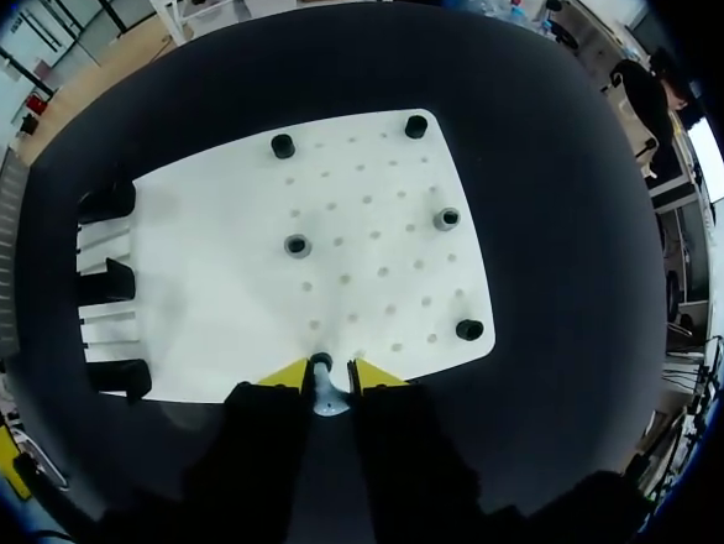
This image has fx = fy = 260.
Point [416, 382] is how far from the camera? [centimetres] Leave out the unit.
13.7

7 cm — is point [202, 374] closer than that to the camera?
No

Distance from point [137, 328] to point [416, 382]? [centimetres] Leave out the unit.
17.8

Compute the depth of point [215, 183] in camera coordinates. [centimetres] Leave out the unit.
13.3

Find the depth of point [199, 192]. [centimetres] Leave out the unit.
13.1

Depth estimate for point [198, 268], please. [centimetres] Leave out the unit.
12.8

